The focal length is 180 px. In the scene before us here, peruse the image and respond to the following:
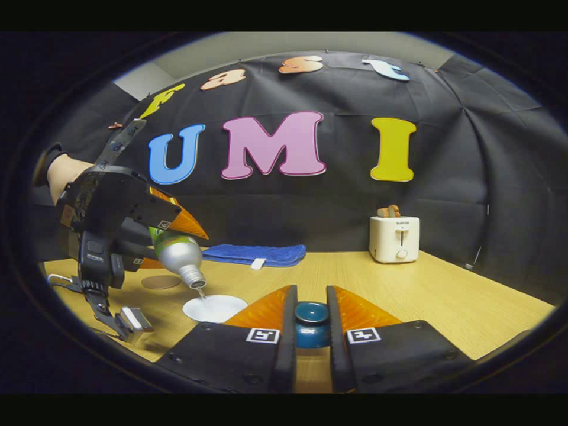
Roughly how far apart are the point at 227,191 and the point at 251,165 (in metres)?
0.14

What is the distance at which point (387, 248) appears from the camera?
16.28 inches

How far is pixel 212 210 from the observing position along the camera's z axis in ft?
2.17

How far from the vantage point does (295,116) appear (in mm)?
535

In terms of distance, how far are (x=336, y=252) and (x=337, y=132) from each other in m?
0.49

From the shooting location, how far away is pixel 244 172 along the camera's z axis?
1.996 feet

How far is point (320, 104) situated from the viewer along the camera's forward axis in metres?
0.51

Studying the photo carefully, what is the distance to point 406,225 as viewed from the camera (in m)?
0.39

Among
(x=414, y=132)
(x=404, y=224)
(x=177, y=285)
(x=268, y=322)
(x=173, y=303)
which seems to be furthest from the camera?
(x=414, y=132)

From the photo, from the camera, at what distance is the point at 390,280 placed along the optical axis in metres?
0.30

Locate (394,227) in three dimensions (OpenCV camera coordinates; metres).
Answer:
(0.286, 0.039, 0.403)

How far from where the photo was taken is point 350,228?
23.53 inches

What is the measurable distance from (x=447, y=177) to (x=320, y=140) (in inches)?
19.81

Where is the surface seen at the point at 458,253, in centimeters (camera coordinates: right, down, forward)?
(69.3, 16.9, 42.6)

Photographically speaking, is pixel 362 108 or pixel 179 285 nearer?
pixel 179 285

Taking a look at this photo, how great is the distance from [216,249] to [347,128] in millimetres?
666

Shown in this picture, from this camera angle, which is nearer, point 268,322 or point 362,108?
point 268,322

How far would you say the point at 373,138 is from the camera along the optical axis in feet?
1.67

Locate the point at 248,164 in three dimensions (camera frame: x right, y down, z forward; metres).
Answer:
(-0.128, -0.192, 0.600)

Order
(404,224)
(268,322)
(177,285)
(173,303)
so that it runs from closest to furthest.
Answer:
(268,322), (173,303), (177,285), (404,224)

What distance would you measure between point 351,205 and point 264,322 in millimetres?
561

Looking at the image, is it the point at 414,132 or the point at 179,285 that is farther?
the point at 414,132

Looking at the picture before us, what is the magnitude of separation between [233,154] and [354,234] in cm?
54.4
